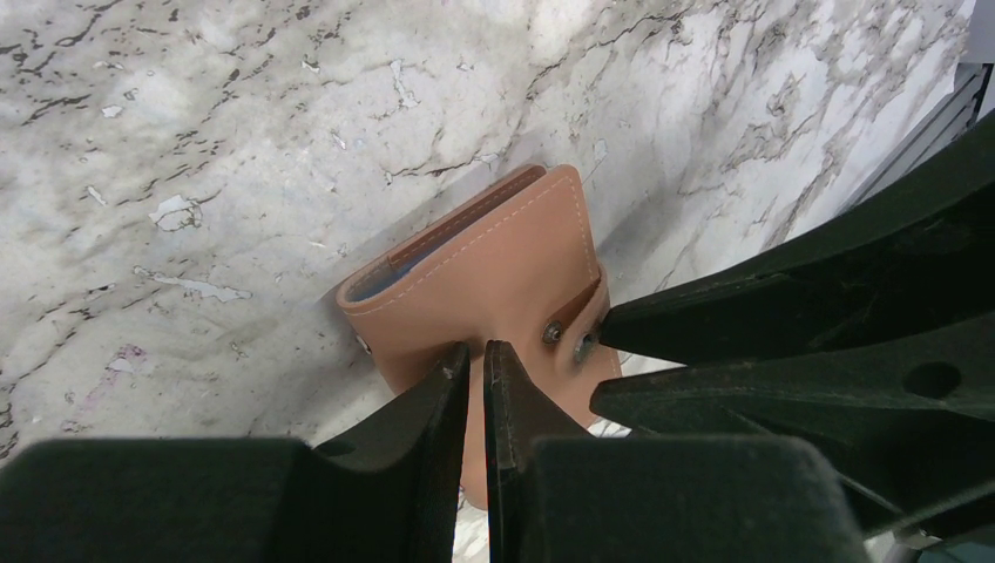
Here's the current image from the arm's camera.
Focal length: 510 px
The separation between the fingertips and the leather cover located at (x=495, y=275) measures 24 millimeters.
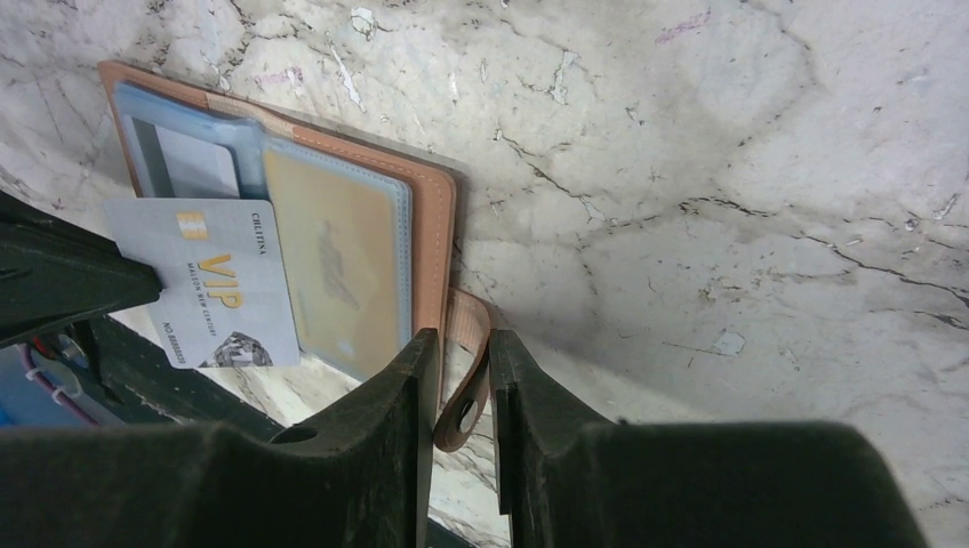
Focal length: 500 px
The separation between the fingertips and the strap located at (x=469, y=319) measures 16 millimeters.
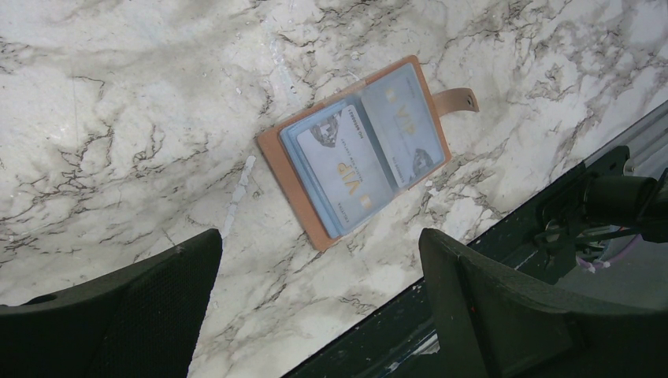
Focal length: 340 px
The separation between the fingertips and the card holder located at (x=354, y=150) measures 133 millimeters.
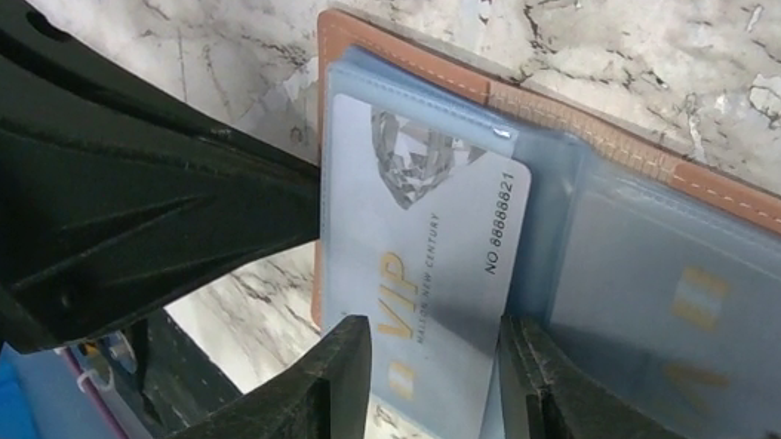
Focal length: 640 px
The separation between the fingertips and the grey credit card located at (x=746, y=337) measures 67 millimeters.
